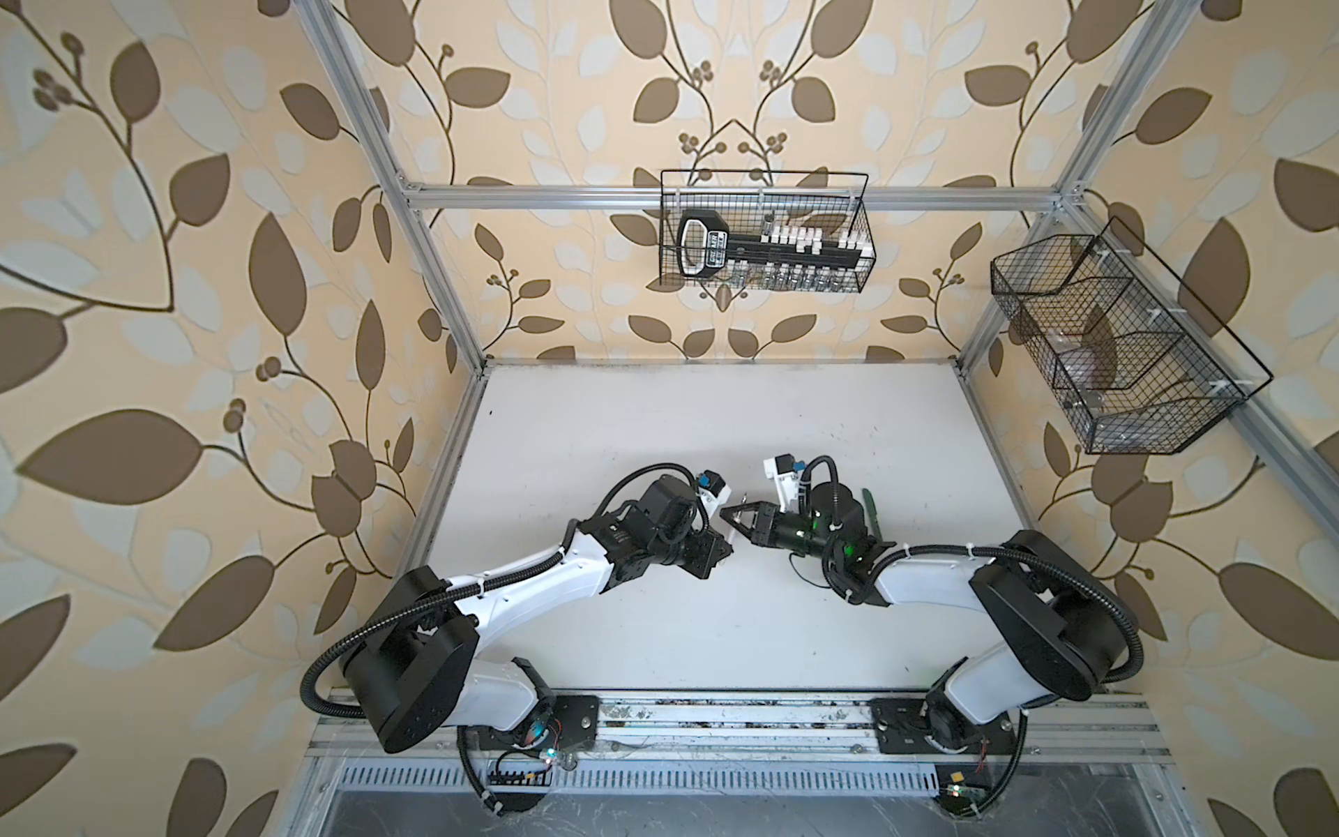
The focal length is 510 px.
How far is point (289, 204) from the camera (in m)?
0.701
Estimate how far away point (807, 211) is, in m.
0.941
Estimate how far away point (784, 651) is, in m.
0.818
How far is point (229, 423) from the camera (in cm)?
61.2
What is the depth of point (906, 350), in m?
1.239
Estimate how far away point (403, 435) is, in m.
0.970
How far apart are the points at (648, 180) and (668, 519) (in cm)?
61.1
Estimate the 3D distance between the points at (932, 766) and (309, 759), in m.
0.884
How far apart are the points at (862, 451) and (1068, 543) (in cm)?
39.0
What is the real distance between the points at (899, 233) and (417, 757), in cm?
118.7
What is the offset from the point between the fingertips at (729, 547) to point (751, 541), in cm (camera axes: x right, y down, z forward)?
2.9, -2.4, -6.0
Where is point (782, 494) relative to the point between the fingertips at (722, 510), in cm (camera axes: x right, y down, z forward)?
9.0, -3.4, -5.6
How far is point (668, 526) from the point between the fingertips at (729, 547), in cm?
19.4
